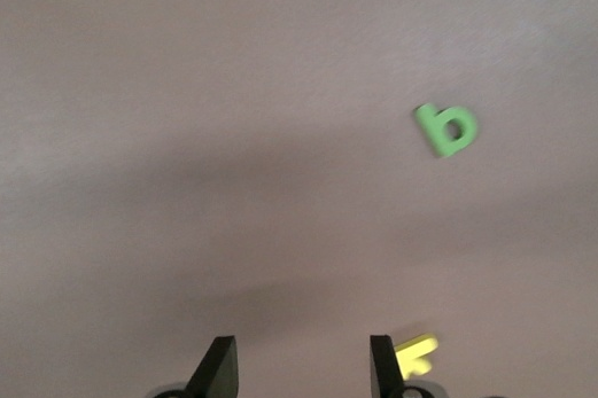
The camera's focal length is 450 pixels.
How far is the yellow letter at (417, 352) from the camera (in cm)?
27.2
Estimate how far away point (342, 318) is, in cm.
27.2
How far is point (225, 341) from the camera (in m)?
0.149
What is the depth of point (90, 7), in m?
0.238
